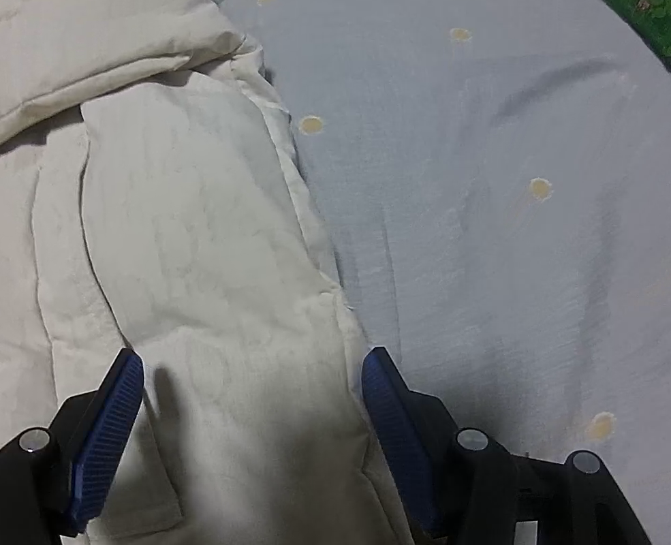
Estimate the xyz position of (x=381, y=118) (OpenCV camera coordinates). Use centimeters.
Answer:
(2.4, -7.3, 19.1)

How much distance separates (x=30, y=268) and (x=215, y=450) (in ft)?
0.342

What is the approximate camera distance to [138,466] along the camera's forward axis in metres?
0.109

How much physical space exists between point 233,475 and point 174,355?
0.042m

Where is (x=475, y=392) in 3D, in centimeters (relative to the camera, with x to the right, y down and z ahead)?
(5.4, 4.5, 14.8)

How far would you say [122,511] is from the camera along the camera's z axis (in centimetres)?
10.2

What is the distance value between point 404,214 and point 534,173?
0.230ft

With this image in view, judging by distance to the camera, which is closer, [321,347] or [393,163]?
[321,347]

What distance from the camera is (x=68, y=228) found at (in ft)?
0.445

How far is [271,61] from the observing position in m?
0.206

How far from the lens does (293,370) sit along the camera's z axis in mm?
124

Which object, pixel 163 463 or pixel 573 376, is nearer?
pixel 163 463

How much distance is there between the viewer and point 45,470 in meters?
0.060

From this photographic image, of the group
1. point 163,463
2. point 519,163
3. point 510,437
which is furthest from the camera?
point 519,163

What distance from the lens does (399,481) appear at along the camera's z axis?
84mm

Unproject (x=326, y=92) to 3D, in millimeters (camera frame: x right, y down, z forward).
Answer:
(-2, -89, 197)

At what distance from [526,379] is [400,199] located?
91 millimetres

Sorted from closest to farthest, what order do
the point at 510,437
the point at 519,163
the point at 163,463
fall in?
1. the point at 163,463
2. the point at 510,437
3. the point at 519,163

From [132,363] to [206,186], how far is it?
67 mm

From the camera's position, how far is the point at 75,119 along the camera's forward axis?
0.167 m

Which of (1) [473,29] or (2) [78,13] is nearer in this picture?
(2) [78,13]

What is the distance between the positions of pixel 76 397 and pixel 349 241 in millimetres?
118

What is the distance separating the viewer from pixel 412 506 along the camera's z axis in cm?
7.6
